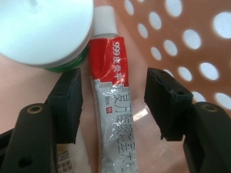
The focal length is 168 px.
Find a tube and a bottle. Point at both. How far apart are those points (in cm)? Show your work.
Tube: at (113, 115), depth ≈ 10.0 cm
Bottle: at (32, 29), depth ≈ 5.6 cm
Difference in the image plane ≈ 4.6 cm
Depth difference = 10.0 − 5.6 = 4.4 cm
Total distance = √(difference in the image plane² + depth difference²) = √(4.6² + 4.4²) = 6.4 cm
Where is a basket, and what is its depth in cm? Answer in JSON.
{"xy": [212, 46], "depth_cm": 6.0}
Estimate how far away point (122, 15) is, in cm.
10.3
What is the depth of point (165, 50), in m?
0.087
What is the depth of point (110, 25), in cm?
9.5
